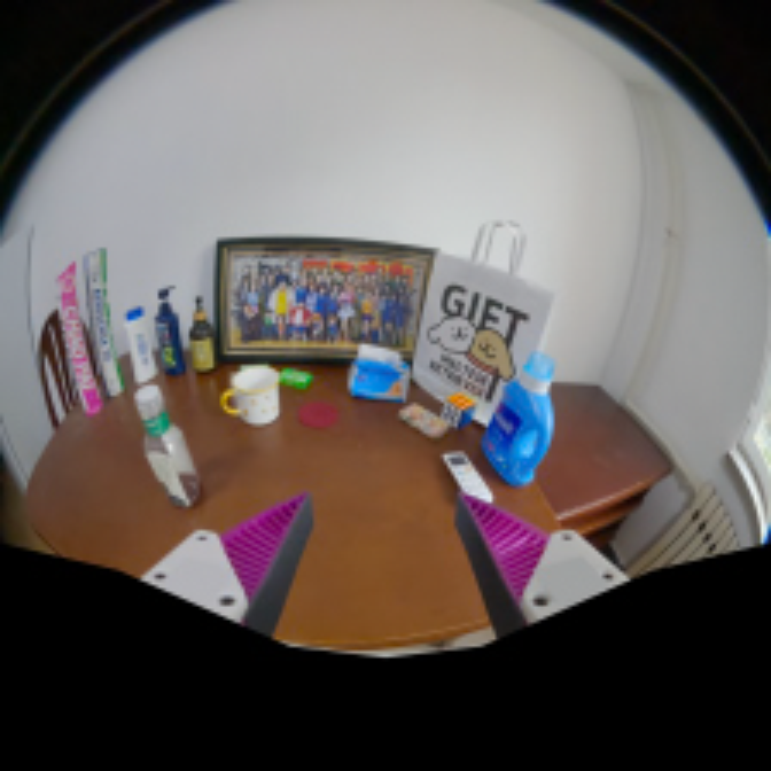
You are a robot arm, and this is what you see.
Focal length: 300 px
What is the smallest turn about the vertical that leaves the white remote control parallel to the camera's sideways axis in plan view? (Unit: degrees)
75 degrees
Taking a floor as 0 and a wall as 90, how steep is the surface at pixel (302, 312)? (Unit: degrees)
79 degrees
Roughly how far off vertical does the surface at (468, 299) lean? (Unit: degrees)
2 degrees
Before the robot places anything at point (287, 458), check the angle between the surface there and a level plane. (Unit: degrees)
0 degrees
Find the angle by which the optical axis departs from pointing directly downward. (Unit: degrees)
59 degrees
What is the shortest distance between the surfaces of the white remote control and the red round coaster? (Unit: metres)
0.234 m
